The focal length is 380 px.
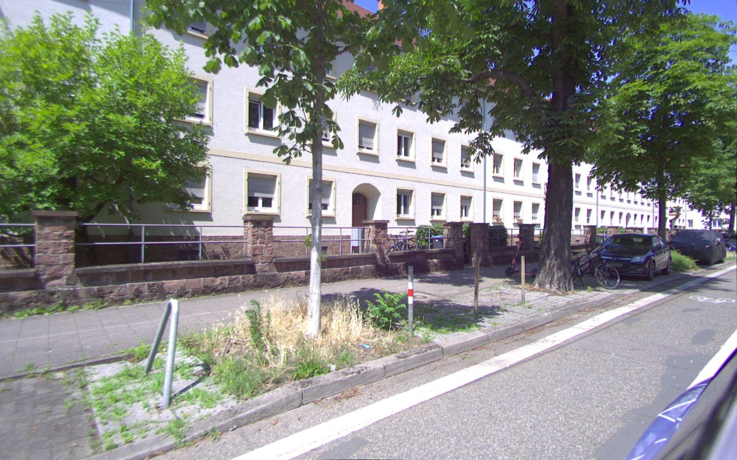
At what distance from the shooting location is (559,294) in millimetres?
7875

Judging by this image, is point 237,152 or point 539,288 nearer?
point 539,288

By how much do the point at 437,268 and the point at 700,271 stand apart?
10.4m

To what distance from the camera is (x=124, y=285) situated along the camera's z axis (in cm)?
680

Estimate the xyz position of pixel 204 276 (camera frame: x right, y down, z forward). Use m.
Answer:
(-3.23, 0.99, 7.71)

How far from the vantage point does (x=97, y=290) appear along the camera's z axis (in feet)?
21.5

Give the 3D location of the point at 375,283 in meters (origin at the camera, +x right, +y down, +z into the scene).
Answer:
(0.28, 1.37, 9.34)

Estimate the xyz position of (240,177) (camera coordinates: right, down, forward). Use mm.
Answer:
(-4661, -1744, 14381)

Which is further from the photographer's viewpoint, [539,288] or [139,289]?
[539,288]

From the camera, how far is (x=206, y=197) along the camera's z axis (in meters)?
13.6

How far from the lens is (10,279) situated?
5885 mm

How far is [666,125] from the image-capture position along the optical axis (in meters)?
15.6

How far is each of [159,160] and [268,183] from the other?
6.27m

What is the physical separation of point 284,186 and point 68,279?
9.71 metres

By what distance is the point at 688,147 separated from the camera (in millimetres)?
15138

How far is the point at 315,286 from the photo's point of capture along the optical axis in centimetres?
874

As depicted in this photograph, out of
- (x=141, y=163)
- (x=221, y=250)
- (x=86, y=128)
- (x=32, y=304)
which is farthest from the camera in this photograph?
(x=221, y=250)

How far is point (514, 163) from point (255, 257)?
23446mm

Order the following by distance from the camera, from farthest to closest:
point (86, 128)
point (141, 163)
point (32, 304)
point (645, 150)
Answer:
point (645, 150), point (141, 163), point (86, 128), point (32, 304)

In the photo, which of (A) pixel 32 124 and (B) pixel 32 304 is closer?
(B) pixel 32 304

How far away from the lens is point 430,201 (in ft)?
69.9

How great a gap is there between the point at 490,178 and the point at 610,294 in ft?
58.5

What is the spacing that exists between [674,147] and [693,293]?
29.8ft
